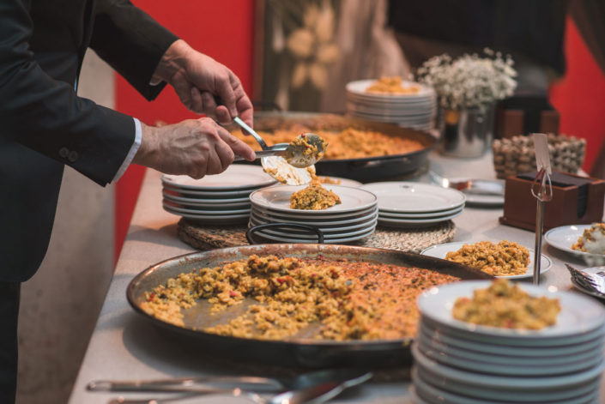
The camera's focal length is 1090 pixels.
the shallow metal pan at [287, 346] vs the rice portion on platter at [300, 297], which is further away
Answer in a sentence. Answer: The rice portion on platter is the farther one.
How far does the white plate at [509, 368] extend at its longest in cm? Tell me briefly. Answer: Looks like 17.1 centimetres.
Which is greater in size, the woven placemat at [375, 238] or the metal serving utensil at [223, 383]? Answer in a sentence. Answer: my pick is the woven placemat
Give the true size of the rice portion on platter at [300, 297] along its longest axis. (Unit: cm) Tell me briefly. Answer: Best guess, 38.8 centimetres.
Along its longest axis, how long is the shallow metal pan at [287, 346] in cm? Answer in a sentence. Answer: My estimate is 39.5 centimetres.
Which is closer to the camera if you compare the white plate at [509, 368] and the woven placemat at [375, 238]? Tell me briefly. Answer: Closer: the white plate
